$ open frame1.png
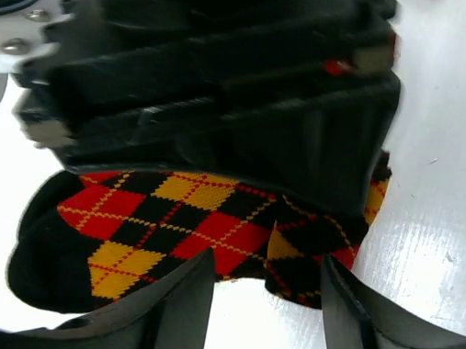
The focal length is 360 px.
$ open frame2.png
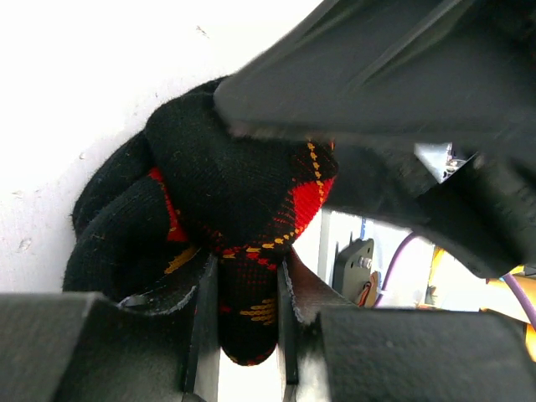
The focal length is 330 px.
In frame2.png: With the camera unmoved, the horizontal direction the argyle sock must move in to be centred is right.
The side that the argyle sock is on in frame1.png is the left.
